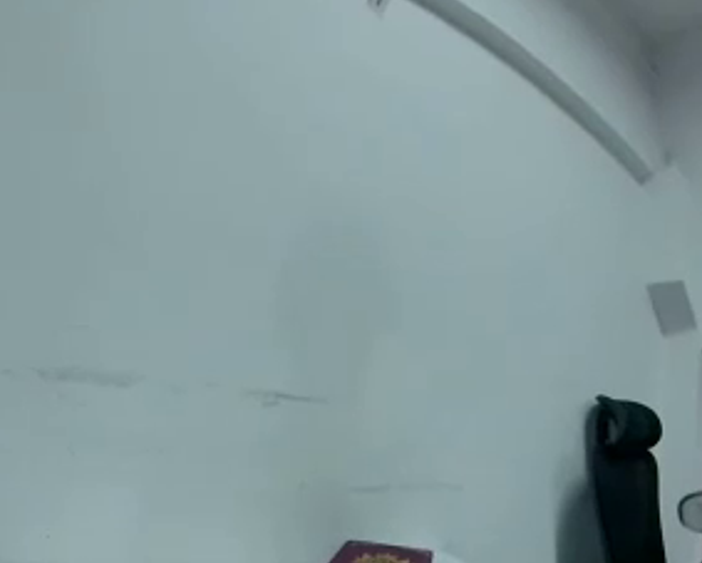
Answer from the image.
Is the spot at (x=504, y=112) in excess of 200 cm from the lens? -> Nope.
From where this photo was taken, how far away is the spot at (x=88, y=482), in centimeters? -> Approx. 45.4 cm.
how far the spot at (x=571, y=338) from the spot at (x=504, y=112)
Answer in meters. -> Approx. 0.676 m.
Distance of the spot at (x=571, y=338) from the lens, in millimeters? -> Approx. 932 mm.
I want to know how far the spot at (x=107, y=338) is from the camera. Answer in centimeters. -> Approx. 53.1 cm.
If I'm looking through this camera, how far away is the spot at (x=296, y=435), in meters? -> Approx. 0.588 m.
